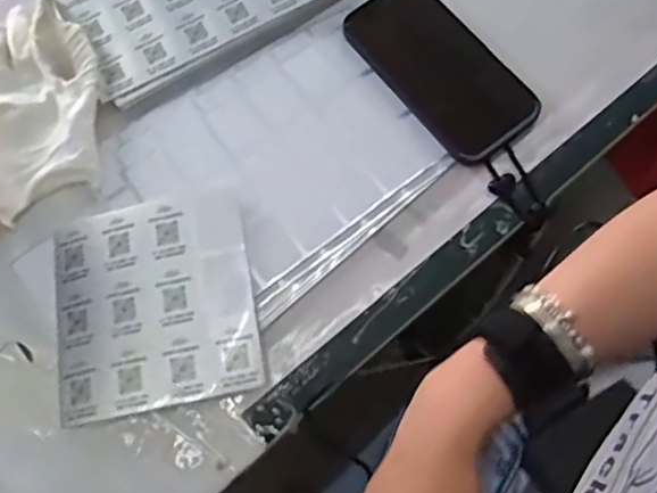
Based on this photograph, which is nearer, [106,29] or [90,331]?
[90,331]

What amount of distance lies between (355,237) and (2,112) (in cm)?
27.4

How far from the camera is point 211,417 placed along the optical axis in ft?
1.42

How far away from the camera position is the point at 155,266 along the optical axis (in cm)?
44.6

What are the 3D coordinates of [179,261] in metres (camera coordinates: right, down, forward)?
(-0.097, 0.008, 0.445)

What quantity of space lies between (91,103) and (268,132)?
129mm

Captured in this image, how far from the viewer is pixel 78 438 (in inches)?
17.15

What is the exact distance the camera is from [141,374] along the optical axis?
17.00 inches

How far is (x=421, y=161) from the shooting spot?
465 millimetres

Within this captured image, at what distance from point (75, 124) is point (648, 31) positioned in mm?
435

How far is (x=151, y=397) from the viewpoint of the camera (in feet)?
1.40

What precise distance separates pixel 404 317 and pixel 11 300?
10.34 inches

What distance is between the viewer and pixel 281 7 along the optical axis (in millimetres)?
496

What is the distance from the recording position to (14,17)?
1.698ft

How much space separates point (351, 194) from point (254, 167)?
70 mm

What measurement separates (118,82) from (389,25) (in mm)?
204

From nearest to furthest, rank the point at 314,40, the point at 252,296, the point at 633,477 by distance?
the point at 633,477
the point at 252,296
the point at 314,40

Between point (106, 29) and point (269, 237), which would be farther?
point (106, 29)

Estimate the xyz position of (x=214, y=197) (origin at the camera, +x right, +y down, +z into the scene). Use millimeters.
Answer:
(-77, -35, 456)

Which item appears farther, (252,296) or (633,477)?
(252,296)

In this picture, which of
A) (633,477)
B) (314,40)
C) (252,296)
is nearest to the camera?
(633,477)

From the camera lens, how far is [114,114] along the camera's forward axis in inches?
18.90

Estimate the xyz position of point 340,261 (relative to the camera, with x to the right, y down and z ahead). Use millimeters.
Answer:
(8, 8, 449)
